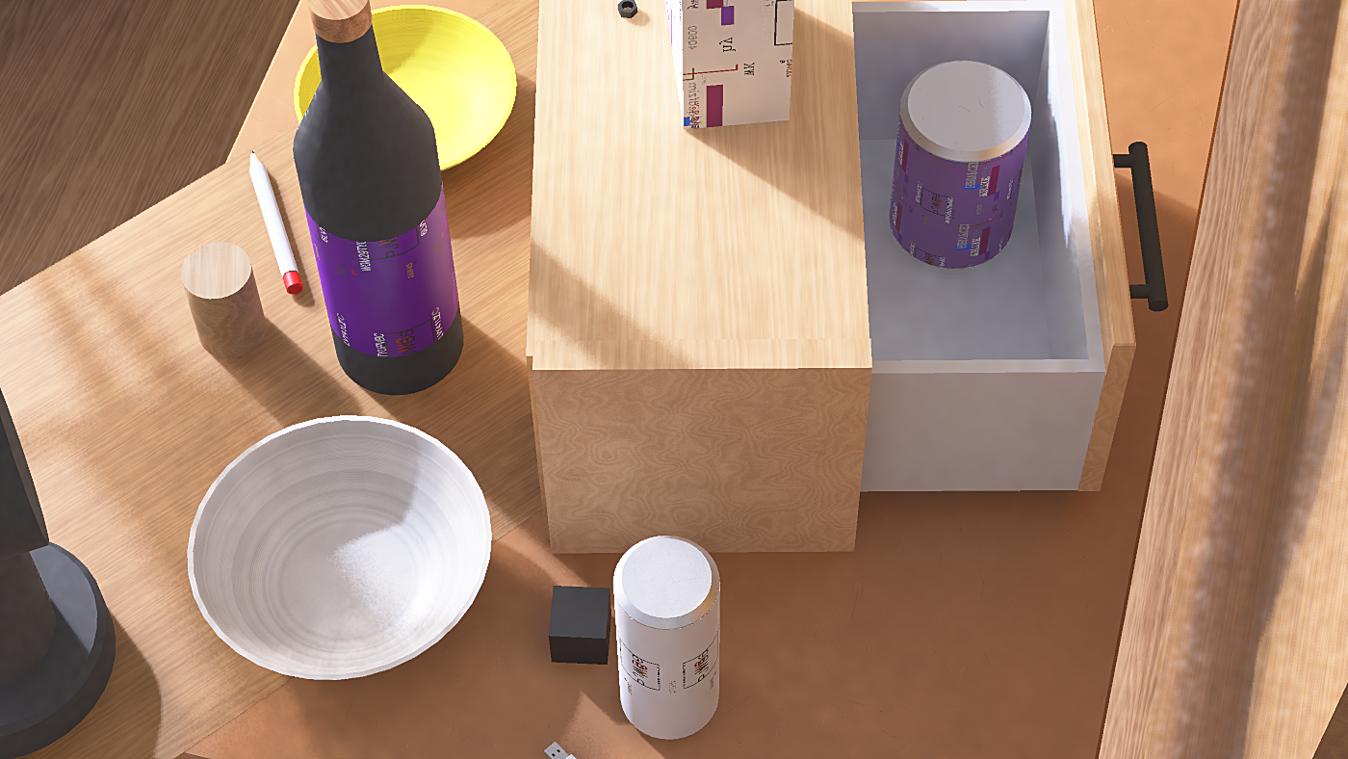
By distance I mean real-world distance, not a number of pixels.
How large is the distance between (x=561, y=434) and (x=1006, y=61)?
37.8cm

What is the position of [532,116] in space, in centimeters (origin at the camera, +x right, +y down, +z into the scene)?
(-8.9, -16.6, 159.0)

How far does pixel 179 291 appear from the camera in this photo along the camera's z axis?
1.517 m

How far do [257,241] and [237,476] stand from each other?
0.641ft

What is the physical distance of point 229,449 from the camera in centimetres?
145.5

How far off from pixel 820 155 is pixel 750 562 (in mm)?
236

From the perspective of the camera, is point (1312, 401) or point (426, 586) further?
point (426, 586)

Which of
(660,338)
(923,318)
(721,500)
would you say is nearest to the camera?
(660,338)

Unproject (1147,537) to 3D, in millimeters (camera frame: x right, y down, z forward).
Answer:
(408, 137, 2177)

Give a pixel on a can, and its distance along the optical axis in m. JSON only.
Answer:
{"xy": [958, 163], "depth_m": 1.407}

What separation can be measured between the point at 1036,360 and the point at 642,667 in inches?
10.25

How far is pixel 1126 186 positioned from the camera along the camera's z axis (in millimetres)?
1554

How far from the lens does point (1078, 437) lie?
136.7 cm

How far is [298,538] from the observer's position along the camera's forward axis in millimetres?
1417

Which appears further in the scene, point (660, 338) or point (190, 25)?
point (190, 25)

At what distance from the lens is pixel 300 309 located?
150.9 centimetres

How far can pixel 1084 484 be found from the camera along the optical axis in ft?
4.606

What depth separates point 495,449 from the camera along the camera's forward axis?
1453 millimetres
